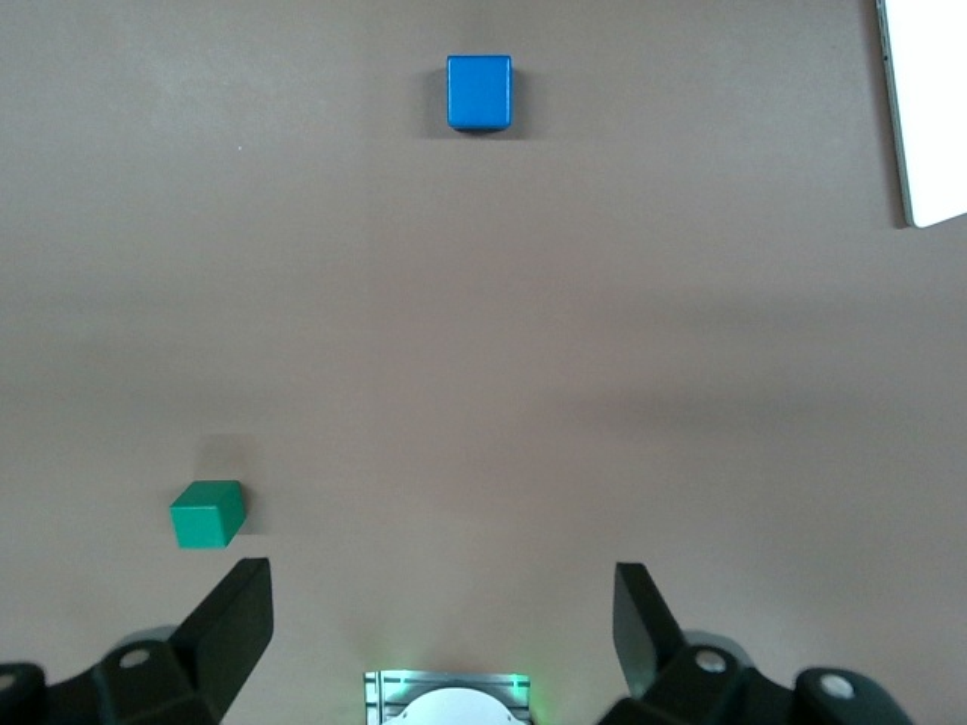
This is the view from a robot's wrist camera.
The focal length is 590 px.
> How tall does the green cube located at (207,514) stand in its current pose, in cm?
5
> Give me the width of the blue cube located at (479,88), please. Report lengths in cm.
5
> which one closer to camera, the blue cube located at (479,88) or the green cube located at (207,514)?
blue cube
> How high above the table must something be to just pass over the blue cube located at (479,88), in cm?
5
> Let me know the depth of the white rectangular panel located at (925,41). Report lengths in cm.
47
